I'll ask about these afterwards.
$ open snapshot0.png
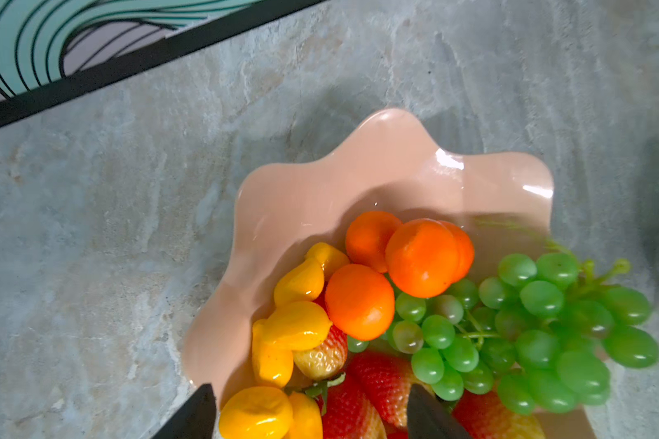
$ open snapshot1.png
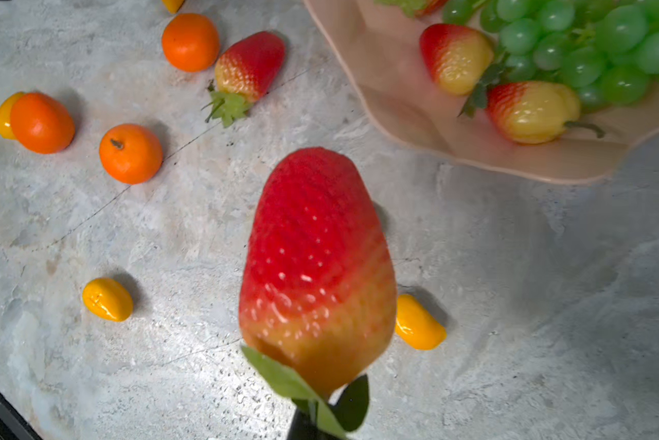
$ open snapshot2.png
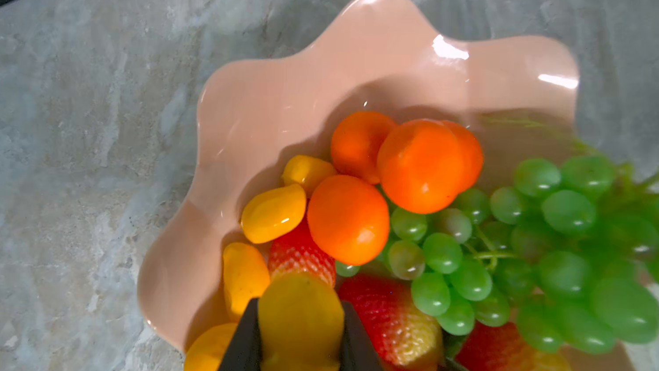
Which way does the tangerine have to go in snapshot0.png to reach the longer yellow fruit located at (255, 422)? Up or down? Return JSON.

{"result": "down"}

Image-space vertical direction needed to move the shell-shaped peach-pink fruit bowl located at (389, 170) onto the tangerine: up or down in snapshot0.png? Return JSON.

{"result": "down"}

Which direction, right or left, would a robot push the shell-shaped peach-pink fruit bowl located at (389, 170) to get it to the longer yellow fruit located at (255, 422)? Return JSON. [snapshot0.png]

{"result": "left"}

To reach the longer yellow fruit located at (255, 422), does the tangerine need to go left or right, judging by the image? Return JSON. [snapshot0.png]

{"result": "left"}

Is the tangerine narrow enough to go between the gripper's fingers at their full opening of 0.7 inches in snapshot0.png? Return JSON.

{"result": false}

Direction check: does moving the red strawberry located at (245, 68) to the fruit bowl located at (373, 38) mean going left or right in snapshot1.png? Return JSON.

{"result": "right"}

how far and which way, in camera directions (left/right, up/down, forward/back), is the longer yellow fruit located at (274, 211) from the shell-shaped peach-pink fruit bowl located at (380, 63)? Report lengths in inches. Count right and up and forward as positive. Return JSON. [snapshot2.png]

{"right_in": -2.4, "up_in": -3.1, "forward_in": -0.6}

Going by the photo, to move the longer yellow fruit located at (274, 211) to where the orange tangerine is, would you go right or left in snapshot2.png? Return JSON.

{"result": "right"}

